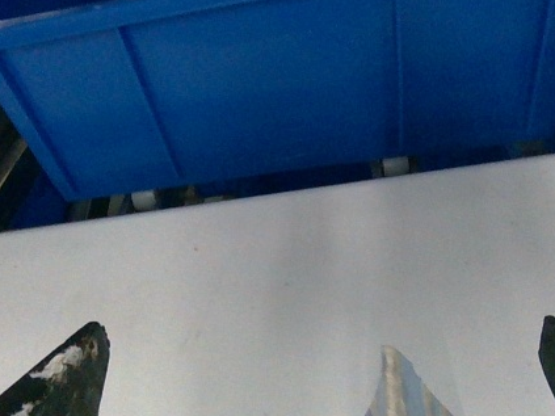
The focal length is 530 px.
left or right of the gripper, the blue bin seen at (215, 36)?
Answer:
The blue bin seen at (215, 36)? left.
Along the direction of approach, how far does the blue bin seen at (215, 36) lie ahead of the tips, in centimeters?
Answer:
Still 30.6 cm.
